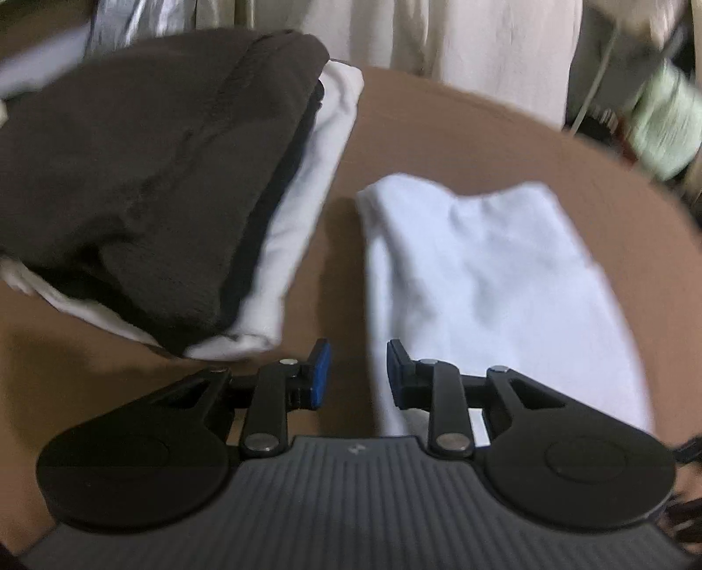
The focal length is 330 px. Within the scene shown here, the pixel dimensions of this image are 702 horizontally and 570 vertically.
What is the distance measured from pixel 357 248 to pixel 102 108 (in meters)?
0.204

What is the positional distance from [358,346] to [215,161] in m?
0.136

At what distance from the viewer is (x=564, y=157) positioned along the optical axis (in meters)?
0.476

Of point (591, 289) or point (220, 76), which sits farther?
point (591, 289)

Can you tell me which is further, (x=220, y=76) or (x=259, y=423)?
(x=220, y=76)

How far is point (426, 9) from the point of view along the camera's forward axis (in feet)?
1.903

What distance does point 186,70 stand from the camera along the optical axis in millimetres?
167

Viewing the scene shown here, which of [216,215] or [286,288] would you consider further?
[286,288]

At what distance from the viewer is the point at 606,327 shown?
228 mm

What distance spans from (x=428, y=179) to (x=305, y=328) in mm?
207

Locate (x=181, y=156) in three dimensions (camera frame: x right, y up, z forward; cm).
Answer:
(-8.9, 6.3, 14.3)

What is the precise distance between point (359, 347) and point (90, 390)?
6.81 inches

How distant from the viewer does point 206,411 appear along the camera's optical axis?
71 millimetres

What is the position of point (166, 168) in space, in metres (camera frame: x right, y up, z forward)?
(-0.092, 0.055, 0.134)

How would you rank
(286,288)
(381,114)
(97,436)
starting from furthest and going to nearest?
(381,114) > (286,288) > (97,436)

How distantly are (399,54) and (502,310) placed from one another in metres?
0.785

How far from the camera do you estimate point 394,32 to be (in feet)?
2.179

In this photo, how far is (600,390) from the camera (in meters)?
0.193

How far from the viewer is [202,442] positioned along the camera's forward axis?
60mm

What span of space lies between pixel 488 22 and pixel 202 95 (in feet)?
2.654

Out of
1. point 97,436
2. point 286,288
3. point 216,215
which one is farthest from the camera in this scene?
point 286,288

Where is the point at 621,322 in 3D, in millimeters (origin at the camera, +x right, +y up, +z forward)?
(269, -43, 246)

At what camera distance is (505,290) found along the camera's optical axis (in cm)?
23.0
